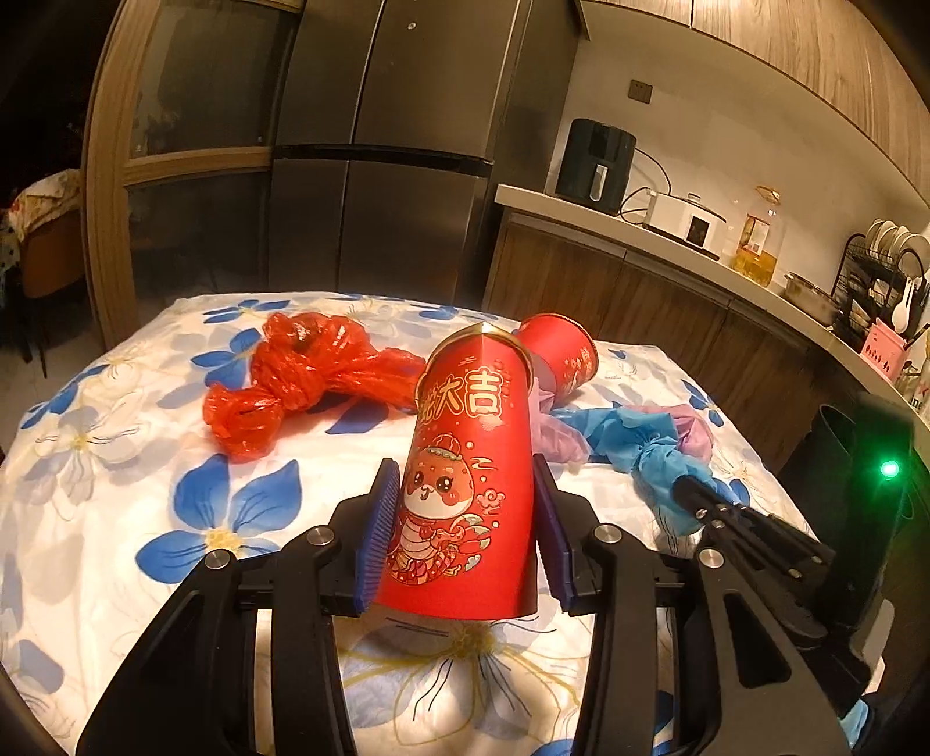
Prompt: Seen from the camera, which is farther off, the red paper cup at [460, 552] or the red plastic bag at [311, 355]?
Response: the red plastic bag

Prompt: Would you mind estimating how wide the red paper cup at [460, 552] is? A rough figure will do.
Response: 4 cm

Prompt: Estimate the real-world distance between the red plastic bag at [311, 355] and the red paper cup at [460, 552]. A rough figure will do.
Response: 15 cm

